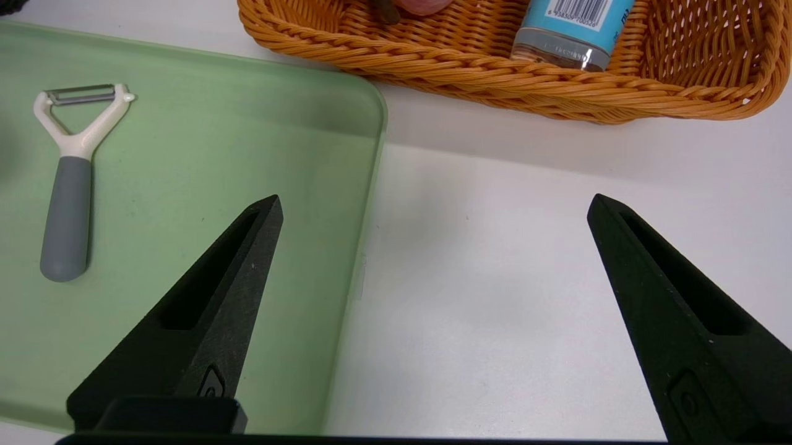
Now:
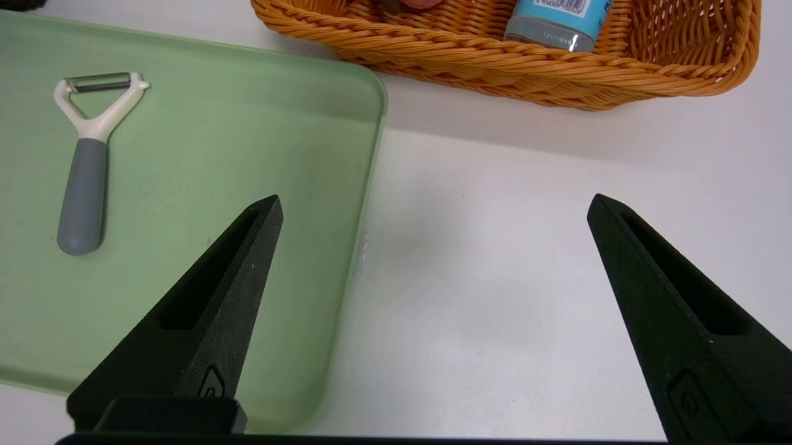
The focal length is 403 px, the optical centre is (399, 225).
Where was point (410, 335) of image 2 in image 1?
[412, 365]
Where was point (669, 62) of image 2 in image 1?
[689, 77]
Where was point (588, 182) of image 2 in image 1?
hidden
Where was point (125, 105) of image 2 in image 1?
[110, 120]
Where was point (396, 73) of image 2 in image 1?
[397, 84]
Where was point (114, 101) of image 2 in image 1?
[98, 115]
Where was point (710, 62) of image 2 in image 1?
[736, 80]
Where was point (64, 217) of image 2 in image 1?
[46, 242]
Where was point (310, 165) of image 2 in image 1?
[306, 184]
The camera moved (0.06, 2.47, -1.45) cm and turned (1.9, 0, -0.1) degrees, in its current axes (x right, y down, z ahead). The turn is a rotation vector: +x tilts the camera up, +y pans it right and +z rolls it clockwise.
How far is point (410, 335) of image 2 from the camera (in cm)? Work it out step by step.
Same point in image 1: (412, 365)
Lens distortion: small
Corrected for the turn = (412, 365) rotated by (-1.9, 0, 0.1) degrees = (412, 380)
Shift in y = 380 - 335 = 45 px
Pixels from centre = 380 - 225 = 155 px
Depth = (focal length * move down - pixels from centre * move ahead) / shift = (403 * 2.47 - 155 * (-1.45)) / 45 = (995.41 - (-224.75)) / 45 = 1220.16 / 45 = 27.1 cm
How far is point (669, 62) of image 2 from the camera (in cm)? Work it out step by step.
Same point in image 1: (689, 77)
Lens distortion: small
Corrected for the turn = (689, 77) rotated by (-1.9, 0, 0.1) degrees = (686, 92)
Shift in y = 92 - 62 = 30 px
Pixels from centre = 92 - 225 = -133 px
Depth = (focal length * move down - pixels from centre * move ahead) / shift = (403 * 2.47 - (-133) * (-1.45)) / 30 = (995.41 - 192.85) / 30 = 802.56 / 30 = 26.8 cm
